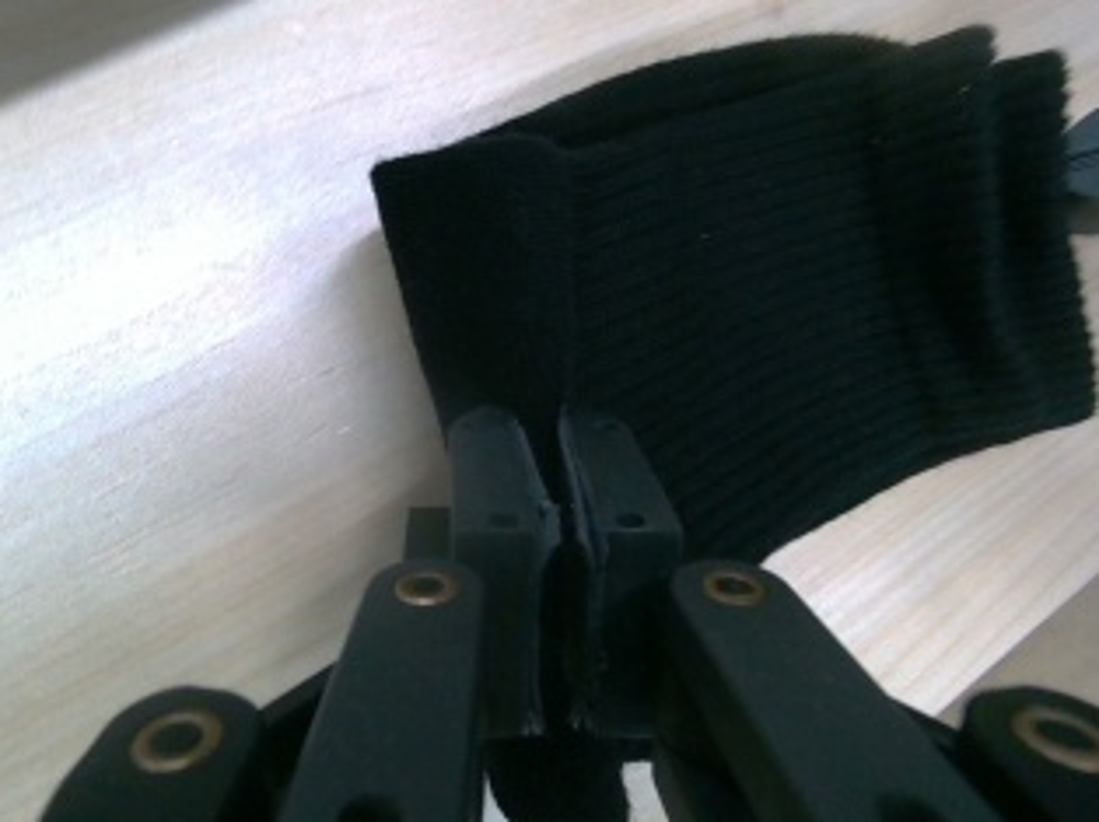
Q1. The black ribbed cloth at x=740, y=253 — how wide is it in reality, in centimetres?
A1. Approximately 7.3 centimetres

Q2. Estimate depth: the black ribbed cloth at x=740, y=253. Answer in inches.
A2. Approximately 4.3 inches

